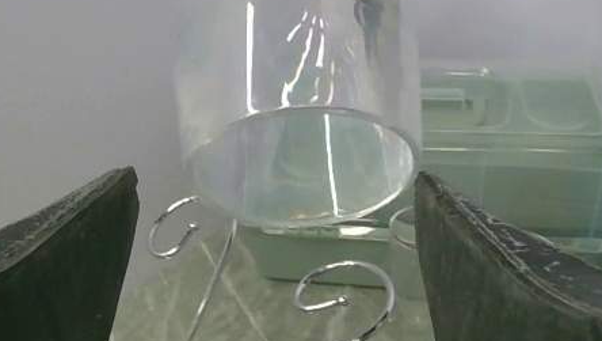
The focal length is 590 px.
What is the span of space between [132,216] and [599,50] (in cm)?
68.2

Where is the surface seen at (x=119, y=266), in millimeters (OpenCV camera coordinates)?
(-42, 22, 140)

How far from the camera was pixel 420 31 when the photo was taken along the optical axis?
33.36 inches

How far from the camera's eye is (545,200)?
58.4cm

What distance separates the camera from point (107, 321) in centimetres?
13.3

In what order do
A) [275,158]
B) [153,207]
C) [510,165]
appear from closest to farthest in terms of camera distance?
[275,158] < [510,165] < [153,207]

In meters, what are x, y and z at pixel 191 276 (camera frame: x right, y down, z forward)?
(-0.138, 0.132, 0.757)

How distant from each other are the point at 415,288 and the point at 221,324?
228 mm

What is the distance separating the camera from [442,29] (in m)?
0.82

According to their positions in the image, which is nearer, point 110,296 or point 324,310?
point 110,296

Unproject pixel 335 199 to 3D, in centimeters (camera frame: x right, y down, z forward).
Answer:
(0.9, 0.7, 16.2)

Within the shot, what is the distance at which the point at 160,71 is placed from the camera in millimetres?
664

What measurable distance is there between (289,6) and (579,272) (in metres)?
0.10

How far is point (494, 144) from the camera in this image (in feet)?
1.88

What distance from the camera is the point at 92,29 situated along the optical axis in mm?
586

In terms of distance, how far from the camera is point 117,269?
0.447 ft

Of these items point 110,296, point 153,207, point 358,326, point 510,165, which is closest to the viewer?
point 110,296

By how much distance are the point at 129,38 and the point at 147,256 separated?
0.28 m

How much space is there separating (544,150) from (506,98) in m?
0.09

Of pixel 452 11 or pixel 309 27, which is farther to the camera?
pixel 452 11

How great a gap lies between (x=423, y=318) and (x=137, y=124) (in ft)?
1.28

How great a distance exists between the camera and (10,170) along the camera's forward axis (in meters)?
0.58

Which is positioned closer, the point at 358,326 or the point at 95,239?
the point at 95,239
